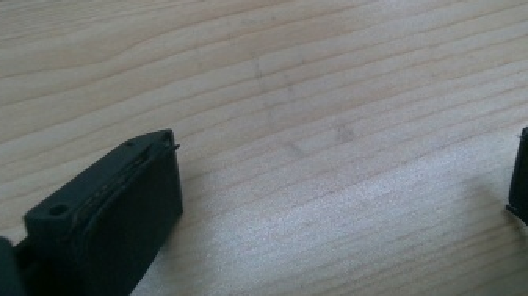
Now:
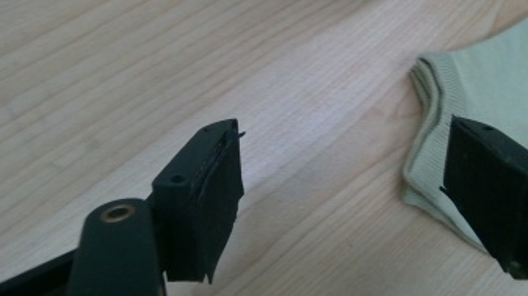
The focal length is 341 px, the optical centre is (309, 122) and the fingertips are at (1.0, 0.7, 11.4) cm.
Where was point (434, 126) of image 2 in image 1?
out of view
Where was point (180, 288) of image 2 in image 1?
out of view
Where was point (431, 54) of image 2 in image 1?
out of view
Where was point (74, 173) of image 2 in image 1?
[317, 164]
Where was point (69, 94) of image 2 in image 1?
[326, 67]
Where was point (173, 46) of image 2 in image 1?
[457, 44]
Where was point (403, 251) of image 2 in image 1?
out of view
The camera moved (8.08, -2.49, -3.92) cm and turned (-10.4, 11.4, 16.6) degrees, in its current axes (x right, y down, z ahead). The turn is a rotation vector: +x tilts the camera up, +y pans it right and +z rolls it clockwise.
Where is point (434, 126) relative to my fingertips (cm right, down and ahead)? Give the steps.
In image 1: out of view, so can't triangulate
Depth by eye ≈ 16.0 cm
Right of the camera = (x − centre x) × depth / focal length = (434 − 309) × 16.0 / 341 = 5.9 cm
Down from the camera = (y − centre y) × depth / focal length = (126 − 122) × 16.0 / 341 = 0.2 cm
Offset = (right, down, depth) − fingertips = (5.9, 0.2, 16.0) − (1.0, 0.7, 11.4) = (4.9, -0.5, 4.6) cm
Would the fingertips close on that exact spot? no
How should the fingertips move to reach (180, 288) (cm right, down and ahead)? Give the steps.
In image 1: out of view, so can't triangulate
Depth by eye ≈ 13.1 cm
Right of the camera = (x − centre x) × depth / focal length = (180 − 309) × 13.1 / 341 = -5.0 cm
Down from the camera = (y − centre y) × depth / focal length = (288 − 122) × 13.1 / 341 = 6.4 cm
Offset = (right, down, depth) − fingertips = (-5.0, 6.4, 13.1) − (1.0, 0.7, 11.4) = (-6.0, 5.7, 1.7) cm
Would the fingertips close on that exact spot? no
